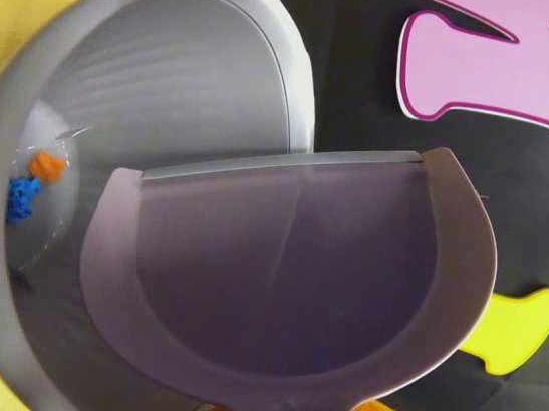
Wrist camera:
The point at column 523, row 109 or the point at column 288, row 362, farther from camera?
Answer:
point at column 523, row 109
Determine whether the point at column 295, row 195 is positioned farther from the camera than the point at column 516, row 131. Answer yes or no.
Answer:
no
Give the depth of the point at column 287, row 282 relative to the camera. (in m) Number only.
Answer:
0.151
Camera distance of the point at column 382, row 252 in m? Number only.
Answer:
0.157
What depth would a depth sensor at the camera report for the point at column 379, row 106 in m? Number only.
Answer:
0.355
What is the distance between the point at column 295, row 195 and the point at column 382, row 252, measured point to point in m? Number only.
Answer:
0.058
